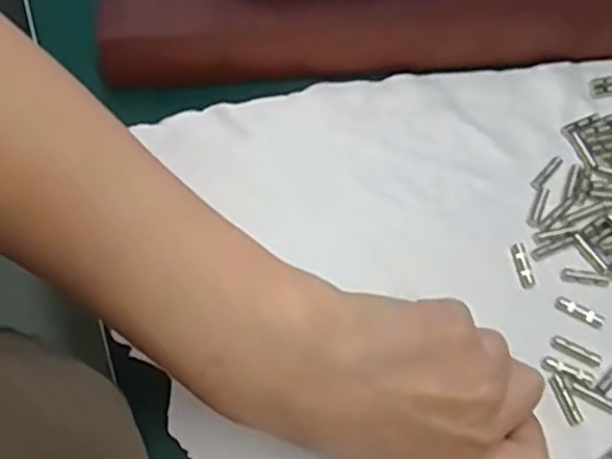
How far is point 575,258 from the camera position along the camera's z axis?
313 mm

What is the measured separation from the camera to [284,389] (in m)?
0.20

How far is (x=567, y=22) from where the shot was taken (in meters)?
0.35

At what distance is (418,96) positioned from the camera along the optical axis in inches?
13.64

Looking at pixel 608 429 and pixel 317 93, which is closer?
pixel 608 429

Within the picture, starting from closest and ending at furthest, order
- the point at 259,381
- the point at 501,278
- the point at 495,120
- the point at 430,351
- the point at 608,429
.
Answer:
1. the point at 259,381
2. the point at 430,351
3. the point at 608,429
4. the point at 501,278
5. the point at 495,120

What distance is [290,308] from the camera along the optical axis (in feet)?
0.65

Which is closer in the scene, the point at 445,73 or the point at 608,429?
the point at 608,429

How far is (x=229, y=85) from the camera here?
0.34 m

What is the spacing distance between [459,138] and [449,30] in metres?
0.06

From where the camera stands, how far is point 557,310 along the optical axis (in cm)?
30.3

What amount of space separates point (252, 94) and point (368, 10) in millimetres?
71

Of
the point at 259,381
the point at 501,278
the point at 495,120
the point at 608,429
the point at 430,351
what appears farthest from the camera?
the point at 495,120

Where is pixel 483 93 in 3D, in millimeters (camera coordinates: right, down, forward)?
(90, -70, 351)

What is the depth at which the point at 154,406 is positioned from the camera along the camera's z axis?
0.27 meters

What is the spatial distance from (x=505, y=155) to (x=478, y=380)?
5.66 inches

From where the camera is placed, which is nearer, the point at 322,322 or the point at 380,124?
the point at 322,322

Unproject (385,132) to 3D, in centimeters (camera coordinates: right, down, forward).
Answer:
(3.9, -4.8, 33.7)

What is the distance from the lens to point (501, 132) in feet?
1.12

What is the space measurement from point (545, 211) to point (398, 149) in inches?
2.93

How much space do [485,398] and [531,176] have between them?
14.0 centimetres

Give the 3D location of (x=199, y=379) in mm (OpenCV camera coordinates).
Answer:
(-31, 43, 191)
